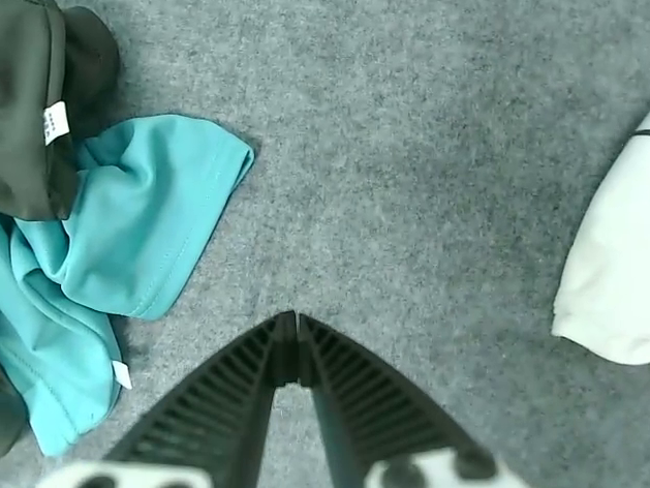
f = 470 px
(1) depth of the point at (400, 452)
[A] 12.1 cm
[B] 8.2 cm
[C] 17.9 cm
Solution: B
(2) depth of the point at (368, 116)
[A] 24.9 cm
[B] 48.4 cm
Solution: A
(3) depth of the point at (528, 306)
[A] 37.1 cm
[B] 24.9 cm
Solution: B
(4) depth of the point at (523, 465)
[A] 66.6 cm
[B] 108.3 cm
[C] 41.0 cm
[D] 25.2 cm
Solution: D
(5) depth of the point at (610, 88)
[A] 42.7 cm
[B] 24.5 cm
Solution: B
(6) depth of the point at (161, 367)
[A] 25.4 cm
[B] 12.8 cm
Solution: A
